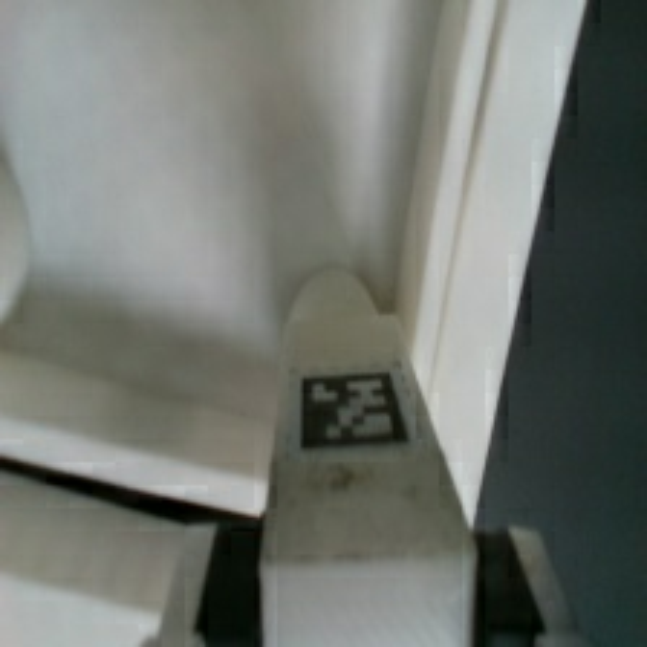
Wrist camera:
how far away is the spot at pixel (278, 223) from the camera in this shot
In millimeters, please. Looks like 147 mm.
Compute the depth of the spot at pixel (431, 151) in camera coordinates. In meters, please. It's about 0.138 m away.
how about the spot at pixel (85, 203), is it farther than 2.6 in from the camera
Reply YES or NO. YES
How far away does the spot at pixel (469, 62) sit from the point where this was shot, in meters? Around 0.120 m.
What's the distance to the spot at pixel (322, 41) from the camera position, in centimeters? About 14.0 cm.
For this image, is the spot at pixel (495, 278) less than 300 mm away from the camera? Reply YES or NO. YES
